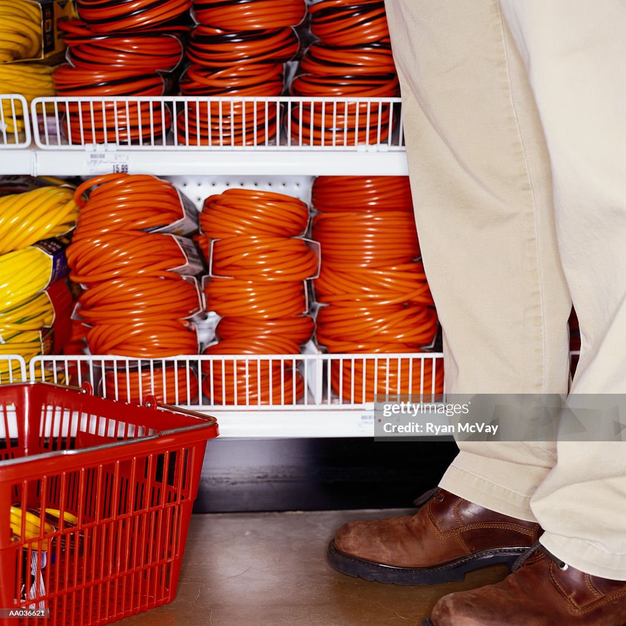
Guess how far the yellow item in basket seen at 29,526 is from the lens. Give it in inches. About 52.5 inches.
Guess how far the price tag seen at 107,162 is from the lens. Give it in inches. About 59.7 inches.
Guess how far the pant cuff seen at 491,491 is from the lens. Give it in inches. About 56.3 inches.
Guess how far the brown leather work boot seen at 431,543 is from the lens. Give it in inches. About 56.9 inches.
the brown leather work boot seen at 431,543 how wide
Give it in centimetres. That'd be about 12.8 centimetres.
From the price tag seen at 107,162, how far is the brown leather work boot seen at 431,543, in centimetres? approx 72.6 centimetres
